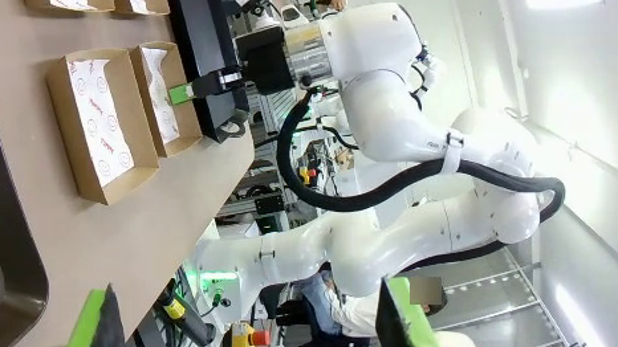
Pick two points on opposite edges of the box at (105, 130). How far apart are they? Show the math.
Real size ≈ 15.4 cm
Edges: (83, 52), (123, 194)
Apparent size = √((123 - 83)² + (194 - 52)²) = 148 px
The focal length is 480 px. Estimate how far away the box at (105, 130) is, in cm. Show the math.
Depth = focal length × real size / apparent size = 480 × 15.4 / 148 = 49.9 cm
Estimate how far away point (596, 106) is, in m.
2.50
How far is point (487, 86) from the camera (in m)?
4.24
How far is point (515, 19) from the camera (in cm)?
337.3
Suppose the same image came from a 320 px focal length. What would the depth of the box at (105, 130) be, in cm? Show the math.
Depth = focal length × real size / apparent size = 320 × 15.4 / 148 = 33.3 cm
